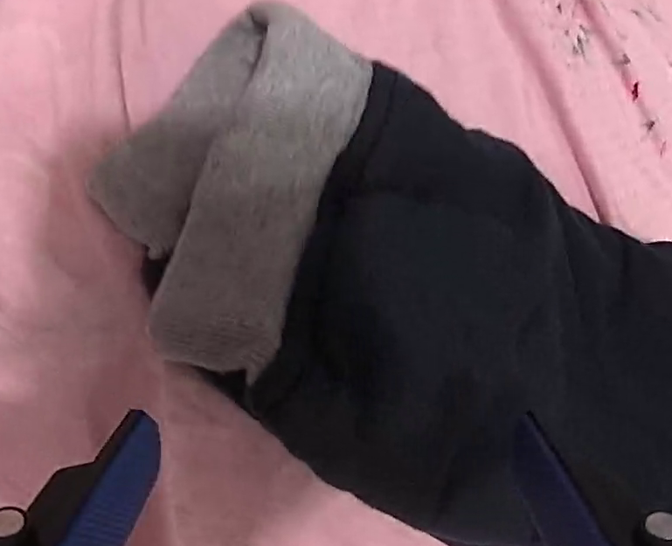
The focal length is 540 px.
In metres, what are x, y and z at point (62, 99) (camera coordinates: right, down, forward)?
(-0.095, -0.061, 0.163)

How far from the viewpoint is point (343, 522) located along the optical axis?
169 millimetres

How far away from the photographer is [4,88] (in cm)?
15.5

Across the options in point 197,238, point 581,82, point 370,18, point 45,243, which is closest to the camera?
point 197,238

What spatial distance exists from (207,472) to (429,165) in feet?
0.38

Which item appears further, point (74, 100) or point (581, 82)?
point (581, 82)

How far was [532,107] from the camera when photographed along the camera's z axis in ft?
0.84

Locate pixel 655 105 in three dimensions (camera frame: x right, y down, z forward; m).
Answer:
(0.218, -0.114, 0.307)

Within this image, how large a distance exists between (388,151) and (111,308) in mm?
96

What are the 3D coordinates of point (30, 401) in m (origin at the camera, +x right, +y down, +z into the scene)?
(-0.090, 0.038, 0.138)

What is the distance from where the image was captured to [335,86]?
0.469ft

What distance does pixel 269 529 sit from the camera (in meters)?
0.16

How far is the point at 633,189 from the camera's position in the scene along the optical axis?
0.914 ft

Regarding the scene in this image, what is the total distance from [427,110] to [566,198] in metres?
0.13

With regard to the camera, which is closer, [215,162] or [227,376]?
[215,162]

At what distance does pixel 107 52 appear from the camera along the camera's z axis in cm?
17.2

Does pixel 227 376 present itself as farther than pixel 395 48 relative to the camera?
No

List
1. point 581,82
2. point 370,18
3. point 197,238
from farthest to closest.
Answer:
point 581,82 → point 370,18 → point 197,238

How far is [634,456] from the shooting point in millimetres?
211

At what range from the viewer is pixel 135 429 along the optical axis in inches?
3.92

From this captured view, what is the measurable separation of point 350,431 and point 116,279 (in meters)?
0.09

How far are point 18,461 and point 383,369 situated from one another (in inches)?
4.31
